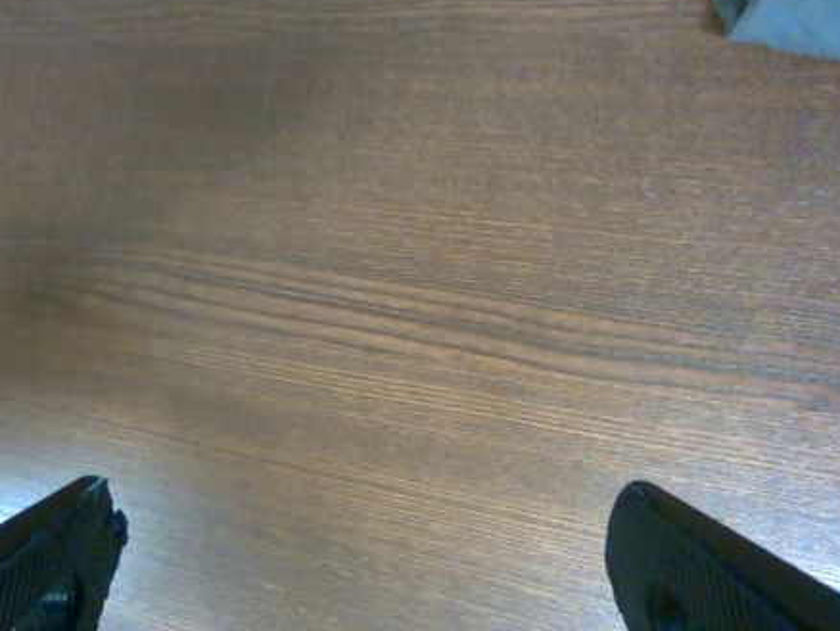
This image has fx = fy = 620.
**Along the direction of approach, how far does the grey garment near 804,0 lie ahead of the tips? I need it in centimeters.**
about 21.2 cm

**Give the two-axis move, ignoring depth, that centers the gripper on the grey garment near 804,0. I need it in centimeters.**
right: 18.3 cm; up: 7.2 cm

